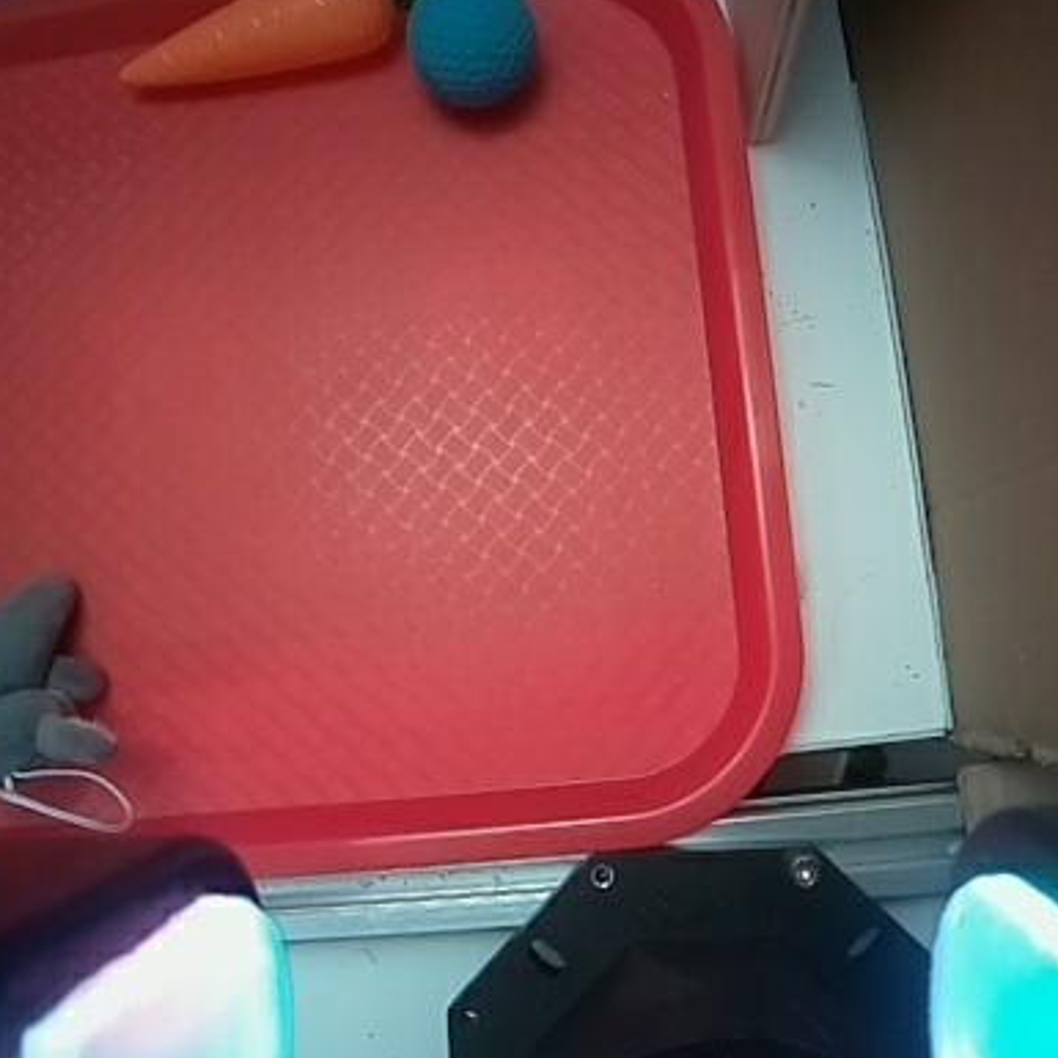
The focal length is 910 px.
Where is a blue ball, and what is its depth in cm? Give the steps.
Position in the image: (474, 37)
Endpoints: (407, 49), (538, 28)
Size in pixels = √((538 - 407)² + (49 - 28)²) = 133 px
Physical size ≈ 4.2 cm
Distance = focal length · physical size / size in pixels = 910 · 4.2 / 133 = 28.7 cm
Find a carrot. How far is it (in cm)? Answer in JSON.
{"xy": [262, 26], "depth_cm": 28.8}
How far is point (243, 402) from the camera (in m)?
0.300
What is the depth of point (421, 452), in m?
0.297
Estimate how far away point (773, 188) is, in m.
0.304
